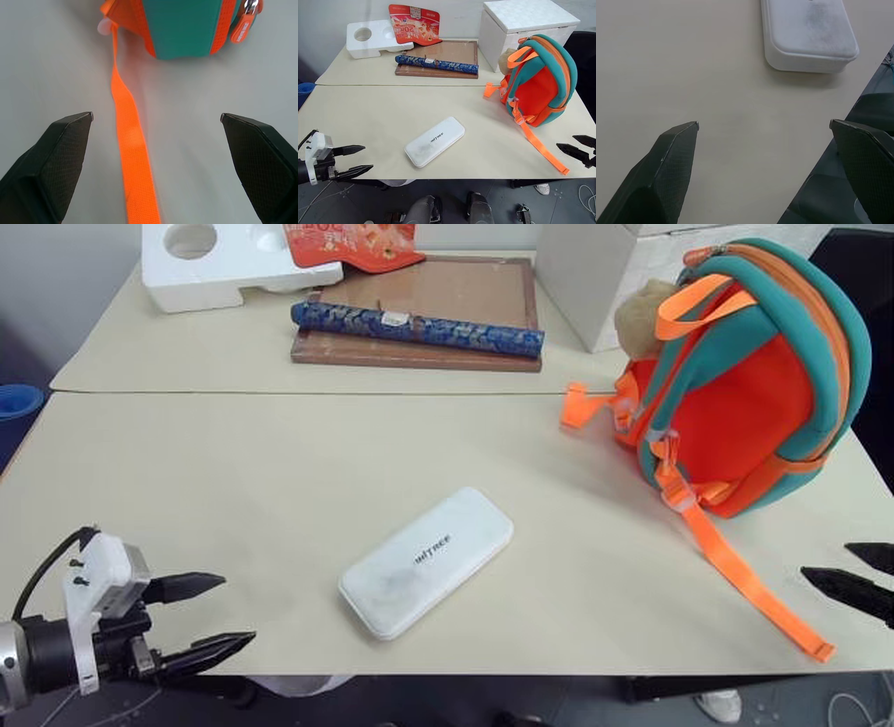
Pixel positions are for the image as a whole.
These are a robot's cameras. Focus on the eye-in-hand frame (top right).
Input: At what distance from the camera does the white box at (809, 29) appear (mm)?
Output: ~176 millimetres
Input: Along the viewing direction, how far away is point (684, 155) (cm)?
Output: ~8.0 centimetres
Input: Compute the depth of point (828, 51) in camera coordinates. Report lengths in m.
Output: ~0.167 metres
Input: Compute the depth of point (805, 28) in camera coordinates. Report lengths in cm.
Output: ~17.6 centimetres
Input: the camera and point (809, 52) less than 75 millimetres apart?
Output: No
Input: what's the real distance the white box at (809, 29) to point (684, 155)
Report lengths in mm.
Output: ~158 millimetres
